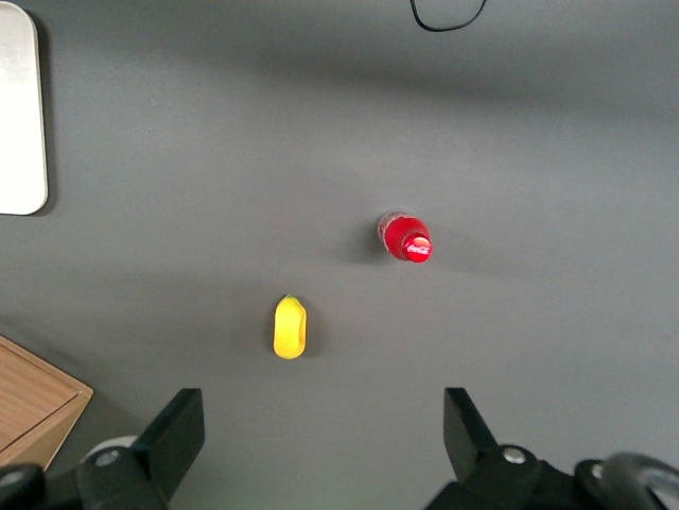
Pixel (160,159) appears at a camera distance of 566 mm.
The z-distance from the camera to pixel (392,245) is 506 mm.
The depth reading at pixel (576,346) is 655 mm.
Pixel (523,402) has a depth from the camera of 672 mm.
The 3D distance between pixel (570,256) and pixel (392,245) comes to 298 mm.
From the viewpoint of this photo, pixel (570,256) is 622 mm away.
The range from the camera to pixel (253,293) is 609 mm.
